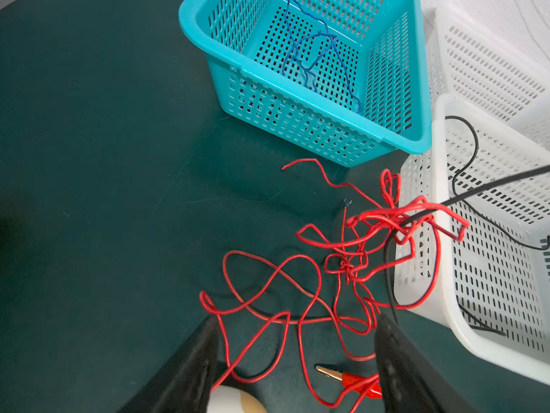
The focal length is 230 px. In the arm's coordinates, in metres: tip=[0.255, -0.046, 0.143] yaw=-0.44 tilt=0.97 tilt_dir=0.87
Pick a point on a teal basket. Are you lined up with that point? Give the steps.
Teal basket: at (241, 32)
Going straight down, the gripper lands at: (240, 327)
Error right in the picture: about -0.037 m
Error up in the picture: about 0.327 m
Picture right, in the arm's axes = (cos(yaw), sin(yaw)) = (cos(-0.44), sin(-0.44)) = (0.905, -0.426)
Picture up, in the arm's axes = (-sin(yaw), cos(yaw)) = (0.426, 0.905)
Move = error right * picture right + error up * picture up = -0.037 * (0.905, -0.426) + 0.327 * (0.426, 0.905) = (0.106, 0.312) m
New position = tip + move = (0.255, -0.046) + (0.106, 0.312) = (0.361, 0.266) m
Length of the move = sqrt(0.106^2 + 0.312^2) = 0.330 m
Lined up (within 0.02 m)? 0.330 >= 0.02, so no
